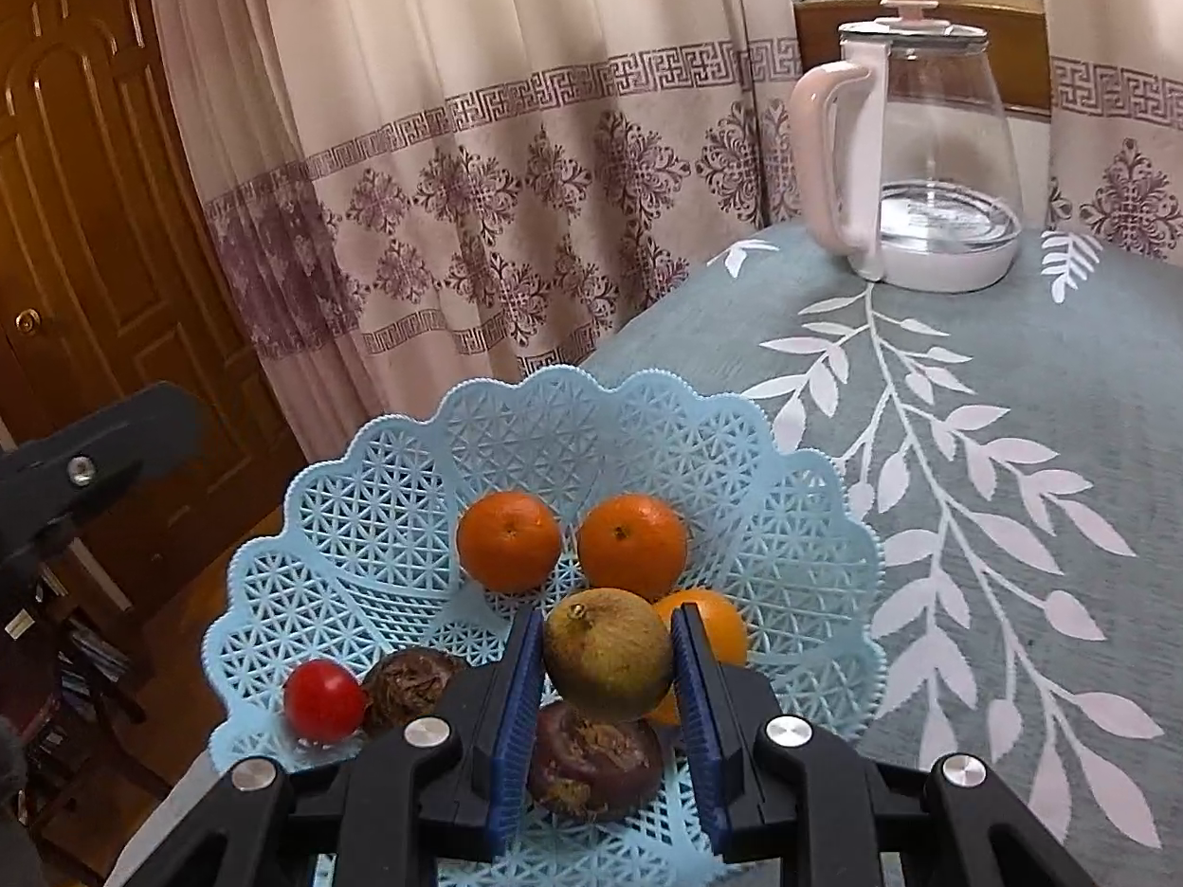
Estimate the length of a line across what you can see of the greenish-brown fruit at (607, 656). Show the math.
Real size ≈ 2.7 cm
Opposite edges: (604, 587), (611, 723)
Apparent size = √((611 − 604)² + (723 − 587)²) = 136 px
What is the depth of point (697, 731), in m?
0.082
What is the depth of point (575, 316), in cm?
87.7
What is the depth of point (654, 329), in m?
0.354
